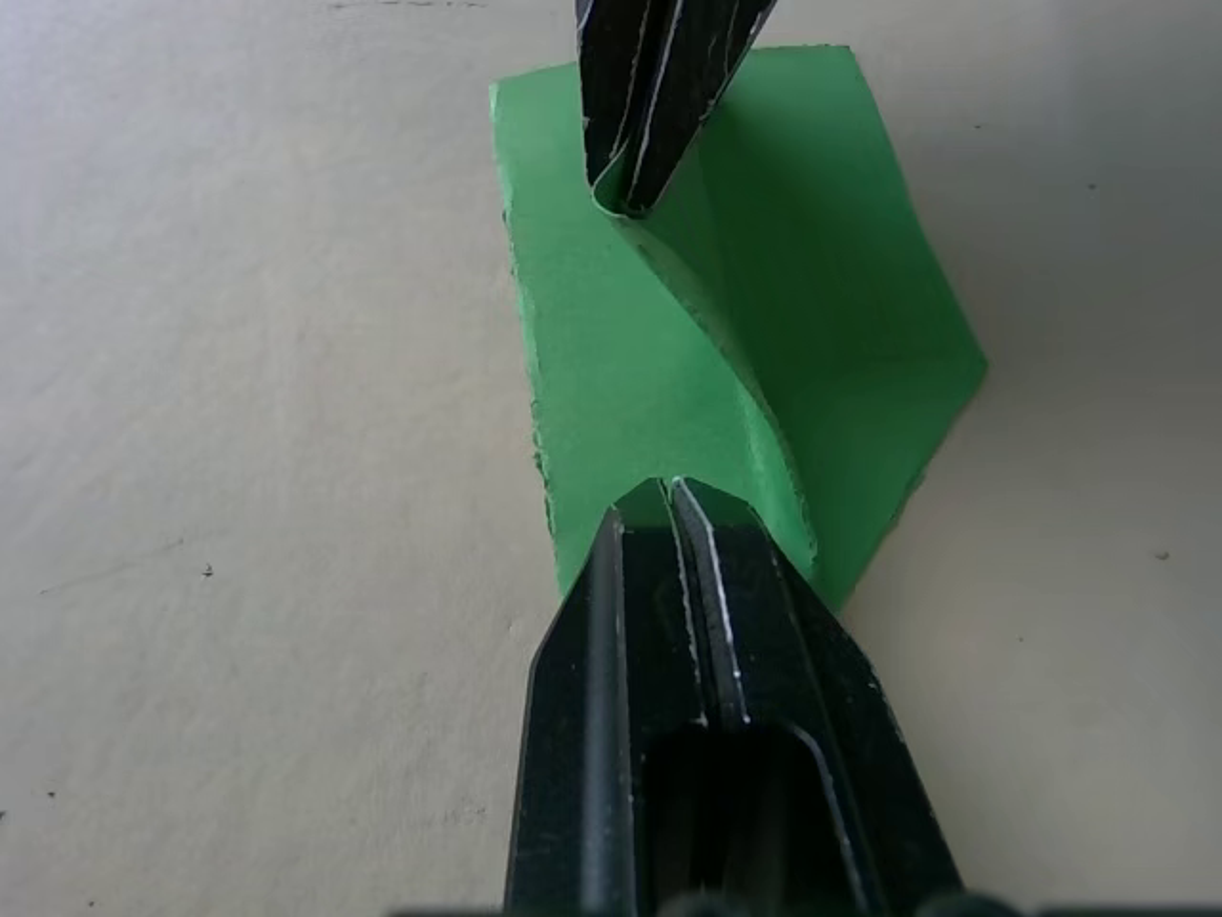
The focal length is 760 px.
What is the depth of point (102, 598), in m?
0.10
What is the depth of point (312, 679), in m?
0.10
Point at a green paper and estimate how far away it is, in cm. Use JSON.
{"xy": [799, 342], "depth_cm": 11.6}
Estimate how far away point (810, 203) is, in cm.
12.9
